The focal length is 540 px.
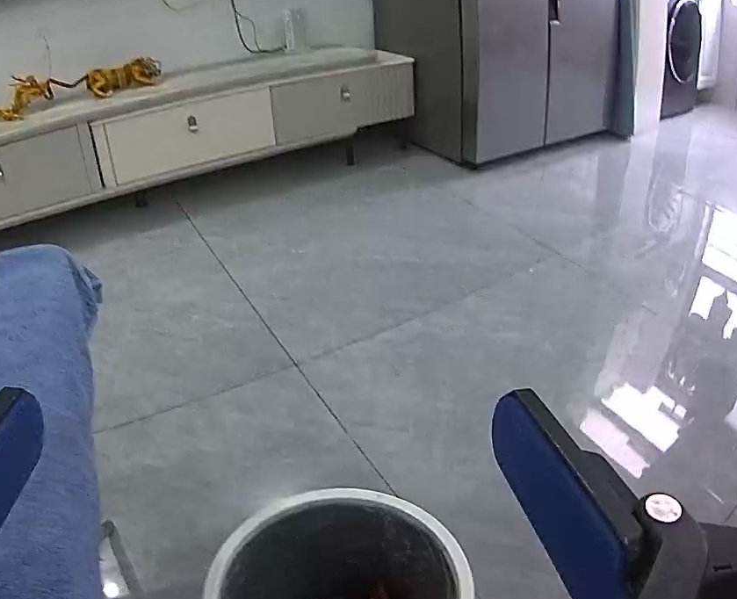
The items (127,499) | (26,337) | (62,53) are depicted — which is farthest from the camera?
(62,53)

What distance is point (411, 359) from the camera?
112.9cm

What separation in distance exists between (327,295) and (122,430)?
0.588m

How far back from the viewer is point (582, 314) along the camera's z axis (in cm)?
124.3

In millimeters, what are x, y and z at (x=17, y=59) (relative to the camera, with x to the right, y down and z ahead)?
(-1145, -790, 1383)

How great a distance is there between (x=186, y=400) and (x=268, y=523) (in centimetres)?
56.6

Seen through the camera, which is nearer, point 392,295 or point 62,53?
point 392,295

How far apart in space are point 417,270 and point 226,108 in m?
0.829

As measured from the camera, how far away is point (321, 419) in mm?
993

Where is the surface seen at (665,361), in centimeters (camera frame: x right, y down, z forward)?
(68.3, 15.4, 109.7)

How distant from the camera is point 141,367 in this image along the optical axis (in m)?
1.087

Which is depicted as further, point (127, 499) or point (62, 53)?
point (62, 53)

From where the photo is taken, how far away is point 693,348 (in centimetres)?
112.5

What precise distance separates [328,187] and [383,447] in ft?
3.654

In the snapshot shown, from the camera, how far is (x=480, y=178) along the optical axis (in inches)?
74.00

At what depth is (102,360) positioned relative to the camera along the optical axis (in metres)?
1.102

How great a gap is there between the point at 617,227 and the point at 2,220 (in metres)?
1.946

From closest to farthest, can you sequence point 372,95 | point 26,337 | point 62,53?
point 26,337
point 62,53
point 372,95

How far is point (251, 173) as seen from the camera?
1946mm

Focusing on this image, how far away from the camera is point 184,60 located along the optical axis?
1.725 meters

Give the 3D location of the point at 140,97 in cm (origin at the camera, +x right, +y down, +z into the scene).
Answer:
(-69.4, -62.6, 148.4)

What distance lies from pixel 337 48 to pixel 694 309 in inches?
62.61

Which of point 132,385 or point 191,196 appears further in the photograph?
point 191,196
